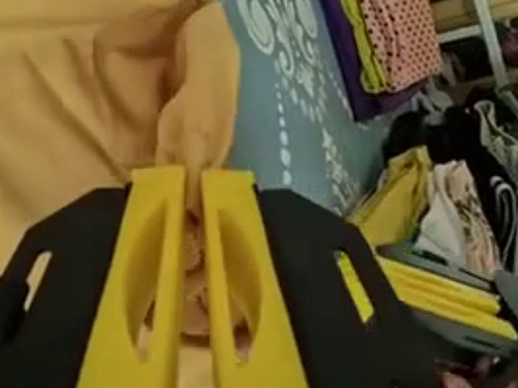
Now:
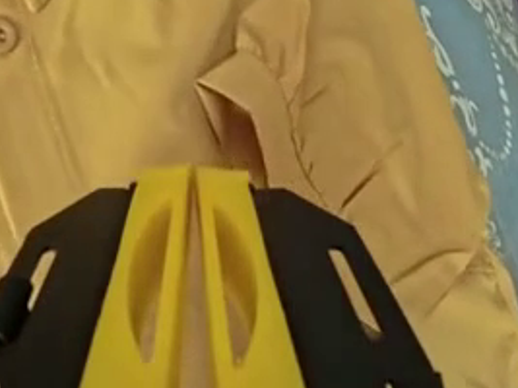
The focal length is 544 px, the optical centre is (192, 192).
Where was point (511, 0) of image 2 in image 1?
[316, 26]
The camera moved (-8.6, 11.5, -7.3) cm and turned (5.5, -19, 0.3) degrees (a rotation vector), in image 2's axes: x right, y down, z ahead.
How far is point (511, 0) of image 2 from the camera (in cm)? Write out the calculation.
Match in image 1: (316, 26)
Lens distortion: too large to triangulate
Depth by eye ≈ 65.3 cm
